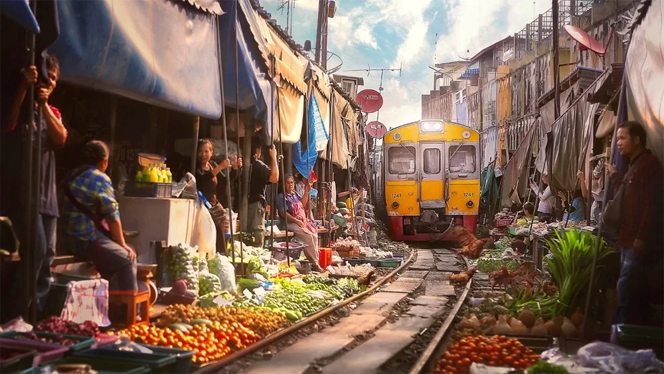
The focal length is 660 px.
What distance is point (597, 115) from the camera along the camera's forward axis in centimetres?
1000

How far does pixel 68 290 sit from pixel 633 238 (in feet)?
15.1

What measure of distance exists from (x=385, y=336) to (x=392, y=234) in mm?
12314

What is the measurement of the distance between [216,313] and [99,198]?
1.54 metres

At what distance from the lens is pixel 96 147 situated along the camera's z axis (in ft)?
17.6

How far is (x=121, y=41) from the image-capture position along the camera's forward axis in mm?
5375

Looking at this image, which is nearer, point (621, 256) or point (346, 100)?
point (621, 256)

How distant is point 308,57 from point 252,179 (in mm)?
4442

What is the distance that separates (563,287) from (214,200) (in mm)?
4238

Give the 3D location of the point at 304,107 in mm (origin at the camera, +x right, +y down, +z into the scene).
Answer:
(-491, -1408, 11672)

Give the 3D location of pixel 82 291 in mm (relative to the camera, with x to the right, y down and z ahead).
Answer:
(-1918, 802, 5039)

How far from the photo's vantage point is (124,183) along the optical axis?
6898mm

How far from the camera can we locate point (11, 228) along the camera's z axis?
13.5ft

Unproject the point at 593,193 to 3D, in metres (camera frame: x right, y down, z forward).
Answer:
(3.76, 0.10, 9.41)

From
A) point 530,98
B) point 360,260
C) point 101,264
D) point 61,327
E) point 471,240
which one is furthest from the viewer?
point 530,98

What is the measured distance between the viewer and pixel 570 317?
6.66 meters

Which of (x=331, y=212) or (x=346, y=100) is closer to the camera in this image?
(x=331, y=212)

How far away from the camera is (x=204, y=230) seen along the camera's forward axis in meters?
7.45

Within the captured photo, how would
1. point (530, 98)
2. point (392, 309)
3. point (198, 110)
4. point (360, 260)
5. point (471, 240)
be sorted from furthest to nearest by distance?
1. point (530, 98)
2. point (471, 240)
3. point (360, 260)
4. point (392, 309)
5. point (198, 110)

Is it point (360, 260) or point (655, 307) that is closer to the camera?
point (655, 307)

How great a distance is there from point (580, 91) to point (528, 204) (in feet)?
11.1

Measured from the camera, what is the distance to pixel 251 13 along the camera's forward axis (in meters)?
8.17

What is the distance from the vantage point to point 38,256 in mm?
4613
